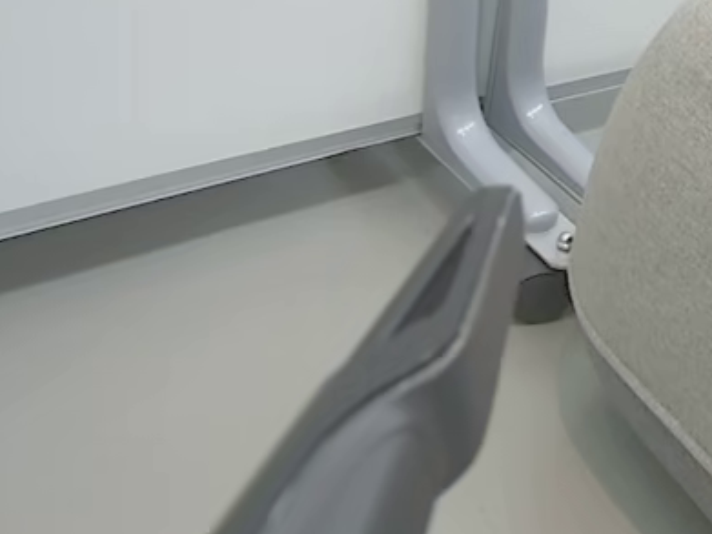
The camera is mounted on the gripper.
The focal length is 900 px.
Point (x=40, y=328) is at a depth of 68.4 centimetres.
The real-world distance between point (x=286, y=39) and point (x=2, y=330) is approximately 26.0 centimetres.
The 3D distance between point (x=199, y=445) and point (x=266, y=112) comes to 23.3 centimetres.
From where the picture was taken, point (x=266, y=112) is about 69.1 centimetres away.
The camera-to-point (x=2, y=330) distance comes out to 68.3 centimetres.
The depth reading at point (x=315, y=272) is 72.3 centimetres.
